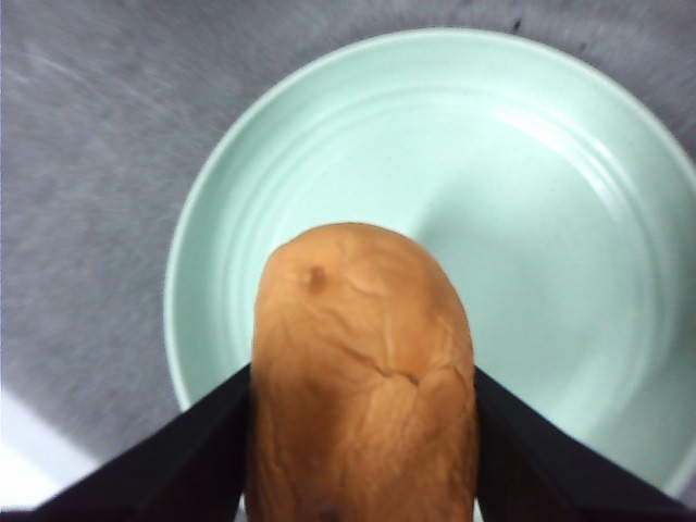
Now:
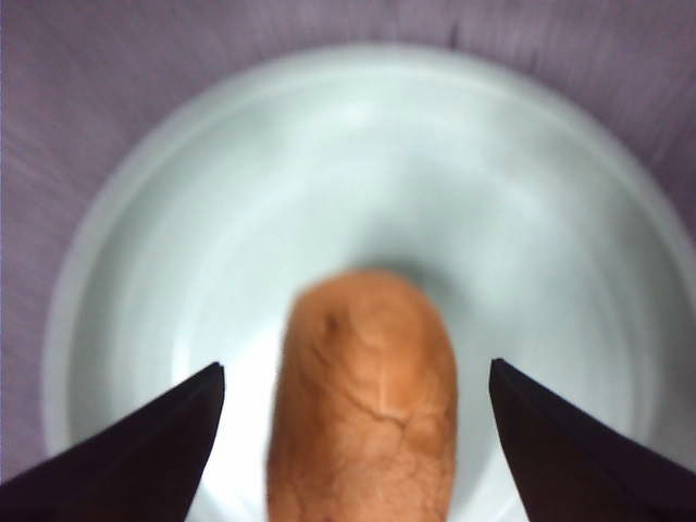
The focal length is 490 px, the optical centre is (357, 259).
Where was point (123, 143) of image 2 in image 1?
[234, 84]
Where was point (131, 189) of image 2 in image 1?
[245, 115]
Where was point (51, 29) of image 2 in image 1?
out of view
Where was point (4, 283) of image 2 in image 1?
[127, 193]
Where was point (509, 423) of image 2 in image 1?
on the gripper
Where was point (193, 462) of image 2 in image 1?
on the gripper
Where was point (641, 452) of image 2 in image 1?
on the gripper
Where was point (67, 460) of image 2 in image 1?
on the gripper
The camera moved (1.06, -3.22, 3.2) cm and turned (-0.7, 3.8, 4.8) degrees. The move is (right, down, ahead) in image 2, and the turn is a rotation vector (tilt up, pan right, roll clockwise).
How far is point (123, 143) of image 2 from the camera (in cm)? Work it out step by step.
Match in image 1: (234, 84)
Lens distortion: small
Without the rotation = (234, 84) rotated by (0.7, -3.8, -4.8) degrees = (183, 86)
Disparity in x = 183 - 123 = 60 px
Pixels from centre = 183 - 357 = -174 px
Depth = (focal length * move right - pixels from centre * move ahead) / disparity = (490 * 1.06 - (-174) * 3.2) / 60 = (519.4 - (-556.8)) / 60 = 1076.2 / 60 = 17.9 cm
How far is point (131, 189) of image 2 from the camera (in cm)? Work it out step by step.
Match in image 1: (245, 115)
Lens distortion: small
Without the rotation = (245, 115) rotated by (0.7, -3.8, -4.8) degrees = (198, 117)
Disparity in y = 117 - 189 = -72 px
Pixels from centre = 117 - 259 = -142 px
Depth = (focal length * move down - pixels from centre * move ahead) / disparity = (490 * (-3.22) - (-142) * 3.2) / (-72) = (-1577.8 - (-454.4)) / (-72) = -1123.4 / (-72) = 15.6 cm
